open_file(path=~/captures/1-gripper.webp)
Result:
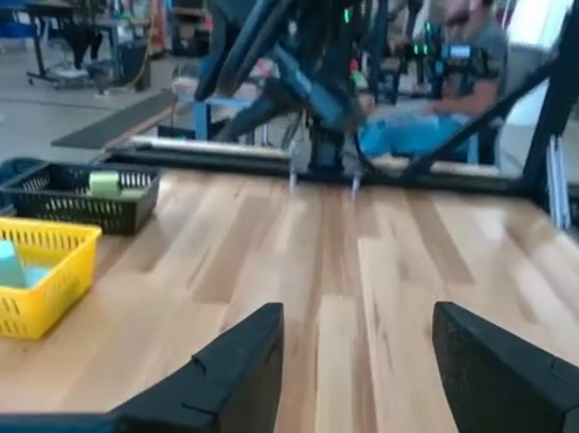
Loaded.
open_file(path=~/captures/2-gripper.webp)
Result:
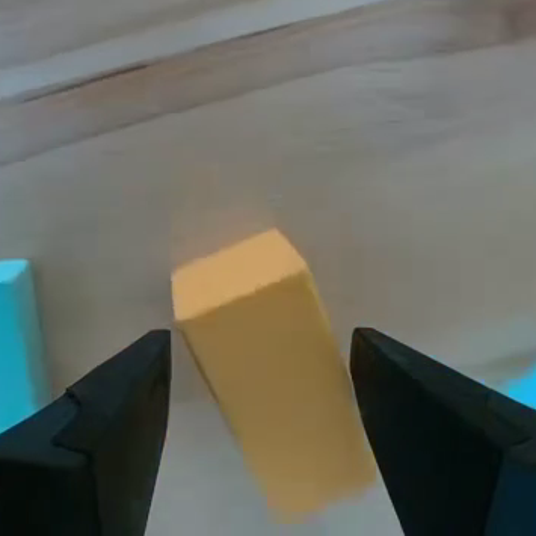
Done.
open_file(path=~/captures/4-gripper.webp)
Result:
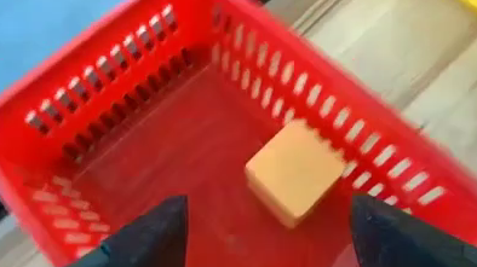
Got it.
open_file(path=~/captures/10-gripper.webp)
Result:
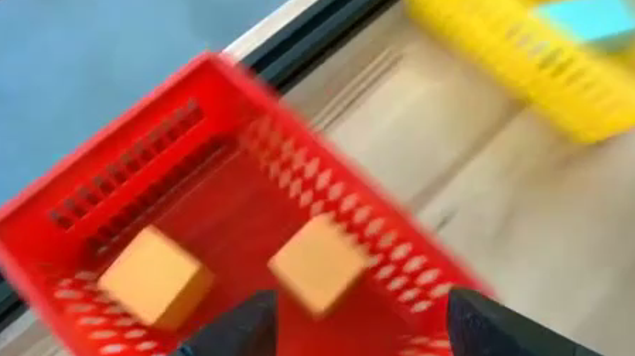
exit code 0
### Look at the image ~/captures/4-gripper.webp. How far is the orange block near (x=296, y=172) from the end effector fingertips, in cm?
4.3

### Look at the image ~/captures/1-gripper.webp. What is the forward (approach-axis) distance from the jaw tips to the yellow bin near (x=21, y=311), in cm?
19.9

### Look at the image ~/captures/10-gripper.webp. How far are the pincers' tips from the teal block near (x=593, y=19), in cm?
22.3

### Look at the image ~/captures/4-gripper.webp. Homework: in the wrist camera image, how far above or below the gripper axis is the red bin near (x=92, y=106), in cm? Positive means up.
+1.3

